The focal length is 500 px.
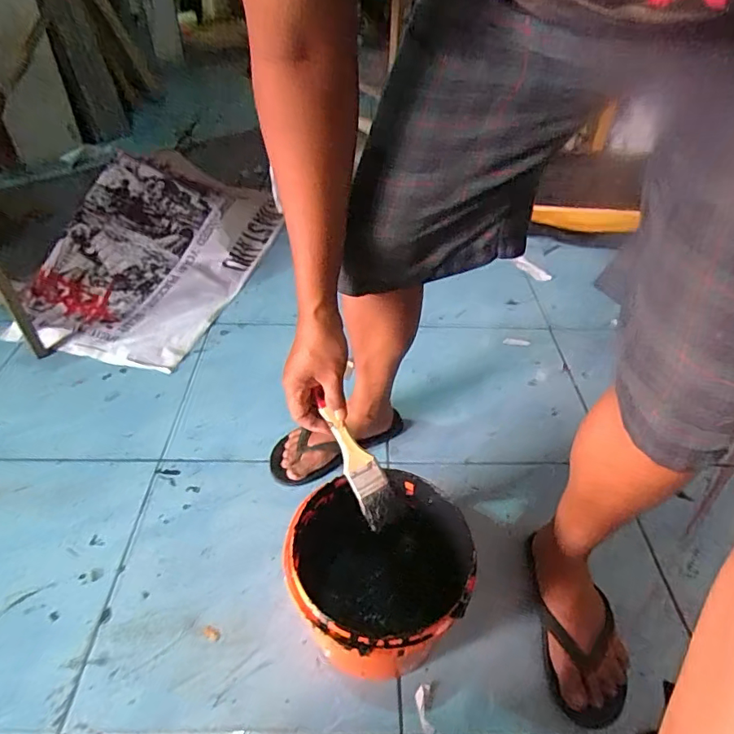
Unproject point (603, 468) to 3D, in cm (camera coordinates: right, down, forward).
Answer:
(23.6, 10.1, 50.1)

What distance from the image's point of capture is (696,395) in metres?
0.354

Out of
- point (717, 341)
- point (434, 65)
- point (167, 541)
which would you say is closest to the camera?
point (717, 341)

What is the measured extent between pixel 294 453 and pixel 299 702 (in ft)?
1.176

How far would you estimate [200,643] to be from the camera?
657 mm

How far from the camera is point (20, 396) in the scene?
0.953m

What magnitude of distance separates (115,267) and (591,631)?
3.935 feet

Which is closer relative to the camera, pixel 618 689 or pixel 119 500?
pixel 618 689

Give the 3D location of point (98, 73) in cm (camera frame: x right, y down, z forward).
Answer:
(-92.8, -101.2, 172.9)

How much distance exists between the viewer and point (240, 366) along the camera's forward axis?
104.6 centimetres

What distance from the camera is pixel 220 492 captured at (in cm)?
82.6

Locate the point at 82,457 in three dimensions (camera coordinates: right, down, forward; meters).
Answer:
(-0.494, 0.158, 0.871)

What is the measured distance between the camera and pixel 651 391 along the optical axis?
38.4 centimetres

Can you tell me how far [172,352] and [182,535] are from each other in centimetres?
44.2

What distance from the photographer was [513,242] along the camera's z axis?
0.562 metres

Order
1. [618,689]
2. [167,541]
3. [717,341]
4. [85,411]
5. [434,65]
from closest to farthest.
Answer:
[717,341]
[434,65]
[618,689]
[167,541]
[85,411]

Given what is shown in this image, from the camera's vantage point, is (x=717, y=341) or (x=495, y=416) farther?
(x=495, y=416)

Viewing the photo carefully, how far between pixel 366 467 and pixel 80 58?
6.142ft

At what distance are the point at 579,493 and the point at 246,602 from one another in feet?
1.532

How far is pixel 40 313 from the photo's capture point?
109.1cm

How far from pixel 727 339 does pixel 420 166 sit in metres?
0.287

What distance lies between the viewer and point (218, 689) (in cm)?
61.8

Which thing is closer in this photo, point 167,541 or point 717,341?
point 717,341
